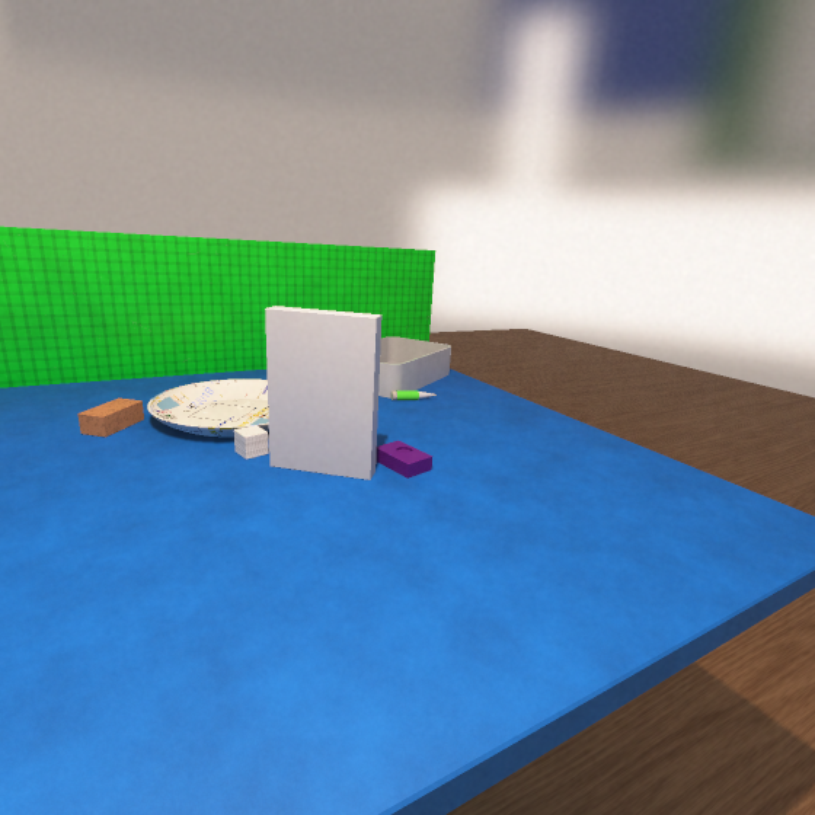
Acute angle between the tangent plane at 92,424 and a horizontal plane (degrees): 89
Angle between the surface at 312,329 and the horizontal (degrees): 90
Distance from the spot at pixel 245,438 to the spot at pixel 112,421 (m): 0.21
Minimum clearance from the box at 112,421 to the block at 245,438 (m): 0.18
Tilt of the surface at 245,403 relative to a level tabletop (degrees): 2
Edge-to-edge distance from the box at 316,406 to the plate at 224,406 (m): 0.06
